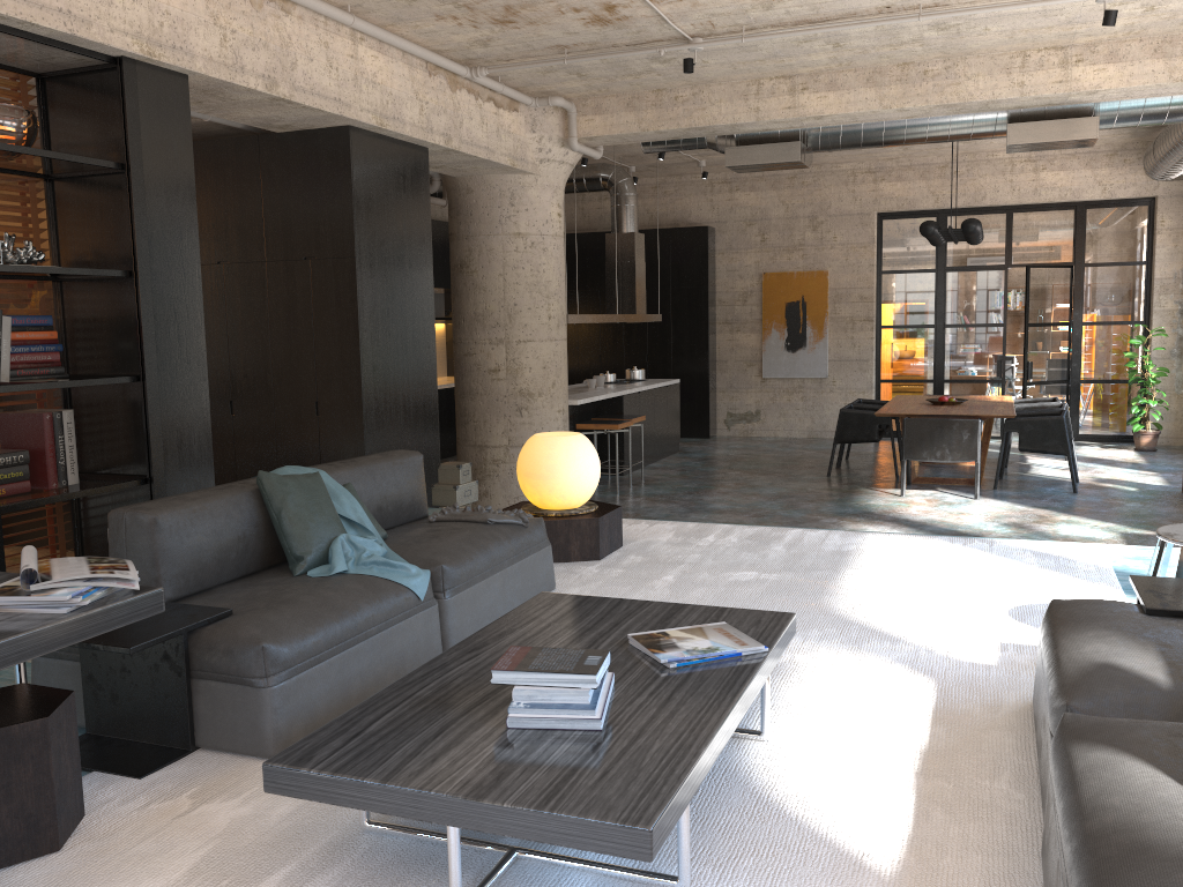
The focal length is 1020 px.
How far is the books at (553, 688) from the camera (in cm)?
254.9
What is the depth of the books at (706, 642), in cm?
296.9
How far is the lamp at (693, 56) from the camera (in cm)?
714.4
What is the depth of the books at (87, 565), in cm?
278.4
